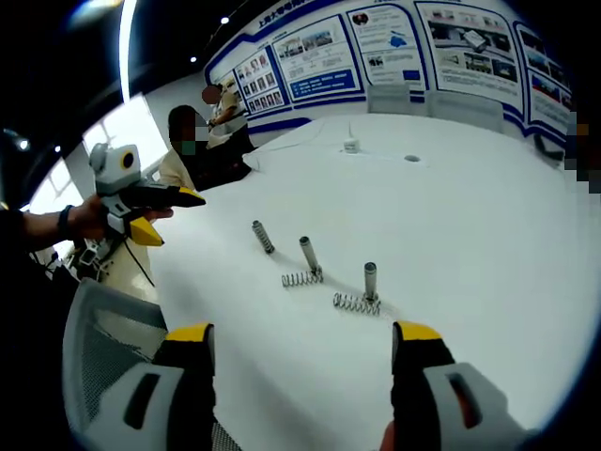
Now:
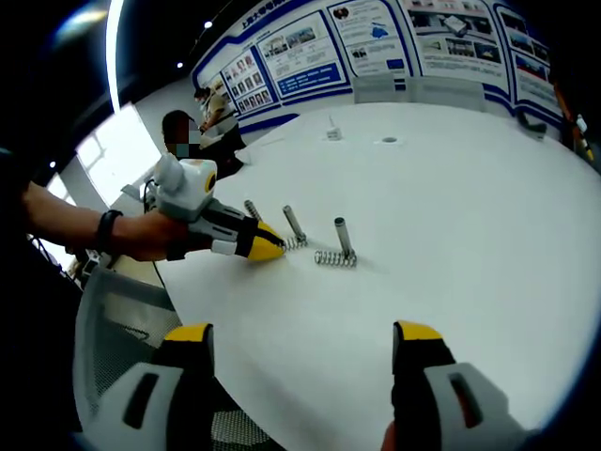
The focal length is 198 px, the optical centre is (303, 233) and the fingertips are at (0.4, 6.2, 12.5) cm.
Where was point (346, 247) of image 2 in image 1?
[371, 293]
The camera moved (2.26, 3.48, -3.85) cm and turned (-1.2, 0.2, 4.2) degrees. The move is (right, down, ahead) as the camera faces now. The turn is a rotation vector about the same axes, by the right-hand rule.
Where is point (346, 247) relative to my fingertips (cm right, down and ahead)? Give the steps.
In image 1: (371, 293)
Lens distortion: too large to triangulate
Estimated depth ≈ 22.9 cm
Right of the camera ≈ 5.1 cm
Down from the camera ≈ 1.7 cm
Offset = (right, down, depth) - fingertips = (5.1, 1.7, 22.9) - (0.4, 6.2, 12.5) = (4.7, -4.5, 10.4) cm
Between the fingers? no
